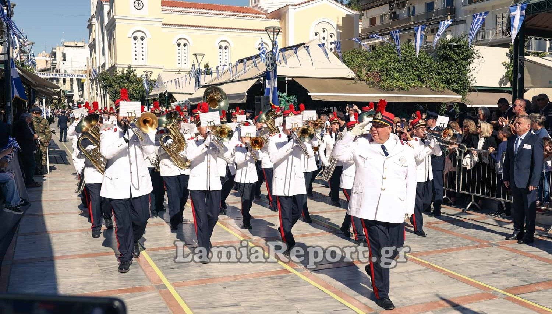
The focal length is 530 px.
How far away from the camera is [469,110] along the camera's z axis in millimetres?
27203

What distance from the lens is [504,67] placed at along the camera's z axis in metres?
27.3

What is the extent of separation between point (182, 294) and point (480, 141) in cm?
715

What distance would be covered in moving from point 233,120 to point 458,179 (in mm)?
4976

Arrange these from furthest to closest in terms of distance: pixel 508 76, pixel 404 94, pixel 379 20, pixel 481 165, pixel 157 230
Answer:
1. pixel 379 20
2. pixel 508 76
3. pixel 404 94
4. pixel 481 165
5. pixel 157 230

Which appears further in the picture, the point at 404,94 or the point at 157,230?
the point at 404,94

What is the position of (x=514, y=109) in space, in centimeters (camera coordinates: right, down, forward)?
(427, -84, 955)

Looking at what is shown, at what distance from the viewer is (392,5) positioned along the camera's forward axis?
47.8m

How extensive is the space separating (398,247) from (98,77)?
168ft

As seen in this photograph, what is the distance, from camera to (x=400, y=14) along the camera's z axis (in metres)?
47.1

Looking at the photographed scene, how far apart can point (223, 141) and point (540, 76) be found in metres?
12.0

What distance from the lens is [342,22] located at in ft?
190

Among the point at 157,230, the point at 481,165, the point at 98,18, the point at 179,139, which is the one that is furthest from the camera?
the point at 98,18

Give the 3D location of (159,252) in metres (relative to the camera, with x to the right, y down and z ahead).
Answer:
(-1.61, 1.32, 7.34)

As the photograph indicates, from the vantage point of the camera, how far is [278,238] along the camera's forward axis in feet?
26.8

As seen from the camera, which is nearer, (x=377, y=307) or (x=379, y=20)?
(x=377, y=307)

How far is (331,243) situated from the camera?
7.77 m

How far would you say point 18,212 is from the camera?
6.49 meters

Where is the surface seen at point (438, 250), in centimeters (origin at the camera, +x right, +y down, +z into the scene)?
(225, 129, 739)

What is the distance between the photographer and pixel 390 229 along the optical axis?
5336mm

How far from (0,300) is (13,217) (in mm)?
5680

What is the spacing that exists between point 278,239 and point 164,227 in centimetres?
213
